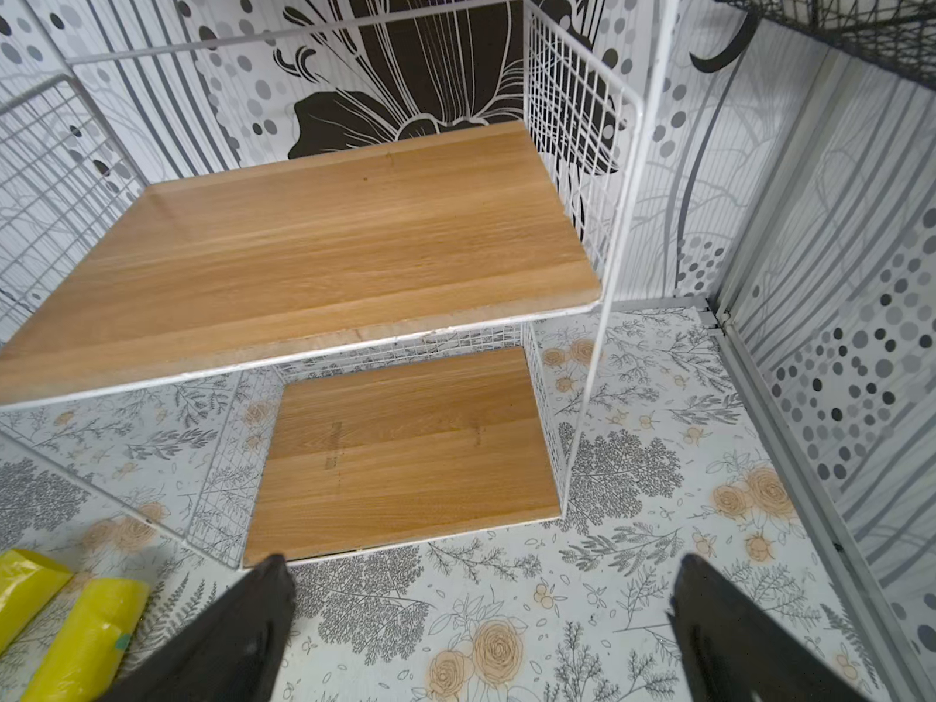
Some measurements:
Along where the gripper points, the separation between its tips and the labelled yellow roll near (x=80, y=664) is 9.7 centimeters.
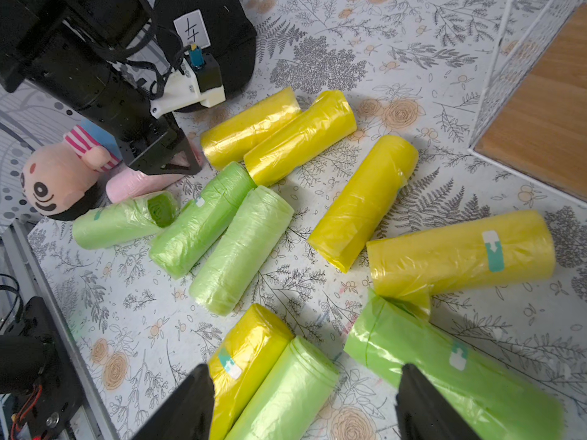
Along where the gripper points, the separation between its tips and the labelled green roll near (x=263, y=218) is 20.3 centimeters.
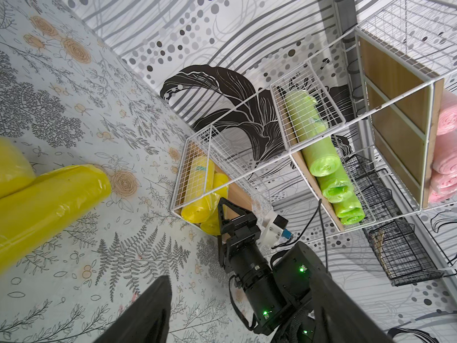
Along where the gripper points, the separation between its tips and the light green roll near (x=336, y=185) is 21.3 centimeters.
